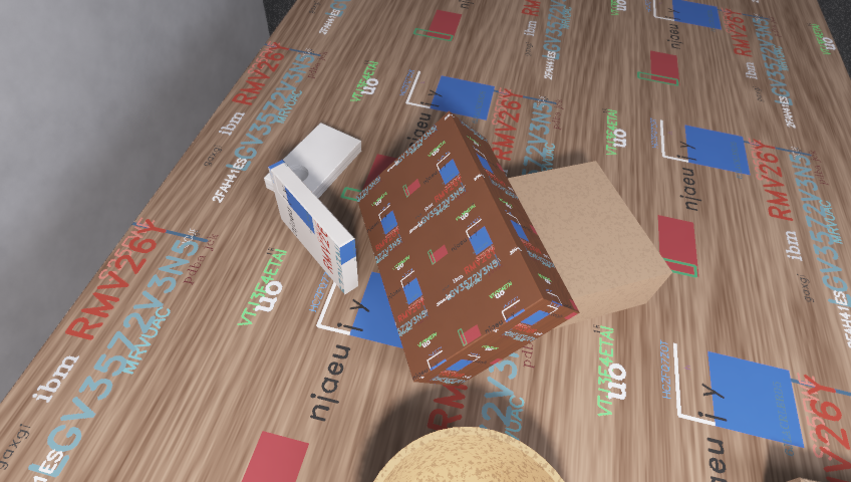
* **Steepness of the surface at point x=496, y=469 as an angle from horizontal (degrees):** 78
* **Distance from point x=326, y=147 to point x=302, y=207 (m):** 0.10
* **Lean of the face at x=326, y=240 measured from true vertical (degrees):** 1
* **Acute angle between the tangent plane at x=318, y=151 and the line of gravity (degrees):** 90
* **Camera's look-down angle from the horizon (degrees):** 54
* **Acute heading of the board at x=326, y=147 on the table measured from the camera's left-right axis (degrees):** 61
